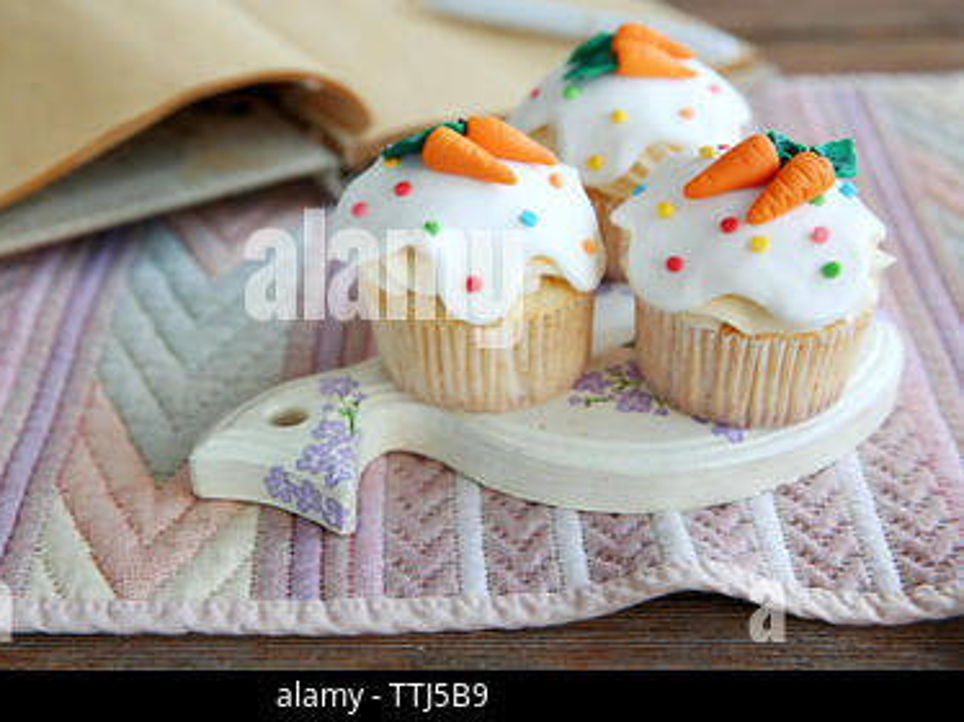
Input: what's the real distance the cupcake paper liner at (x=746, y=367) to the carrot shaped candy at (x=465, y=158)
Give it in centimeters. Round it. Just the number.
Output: 9
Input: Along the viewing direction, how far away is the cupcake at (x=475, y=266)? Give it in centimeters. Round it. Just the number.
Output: 50
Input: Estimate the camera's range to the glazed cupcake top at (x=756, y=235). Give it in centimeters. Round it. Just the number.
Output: 48
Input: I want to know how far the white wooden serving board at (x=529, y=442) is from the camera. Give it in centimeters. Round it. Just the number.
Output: 51
